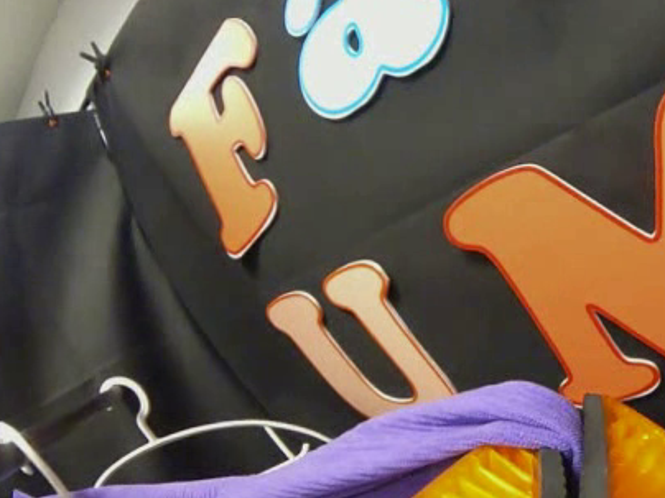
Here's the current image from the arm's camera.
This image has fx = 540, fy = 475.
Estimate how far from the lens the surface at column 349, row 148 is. 64cm
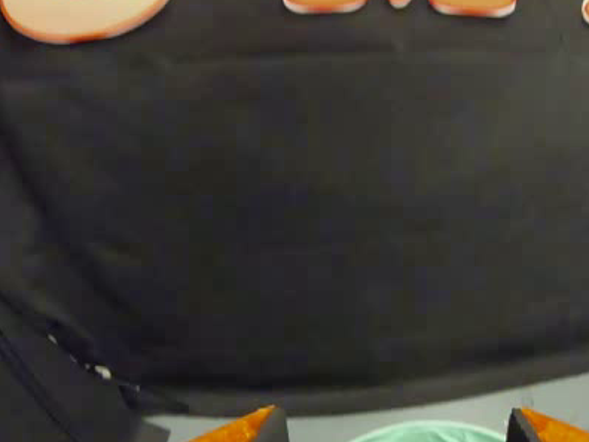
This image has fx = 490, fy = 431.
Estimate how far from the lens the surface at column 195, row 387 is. 55cm
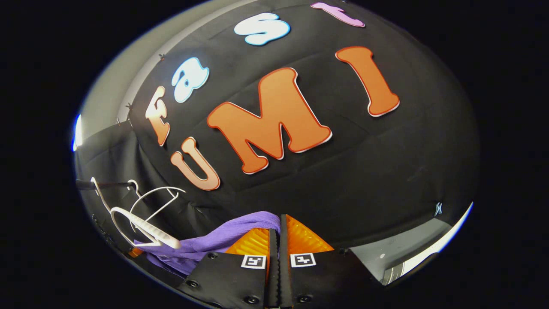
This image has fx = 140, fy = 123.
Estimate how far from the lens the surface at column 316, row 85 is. 38cm
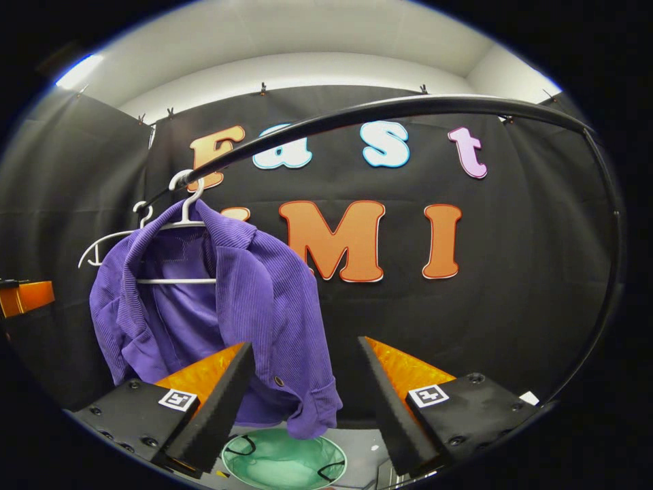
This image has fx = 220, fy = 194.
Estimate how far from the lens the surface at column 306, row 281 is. 34cm
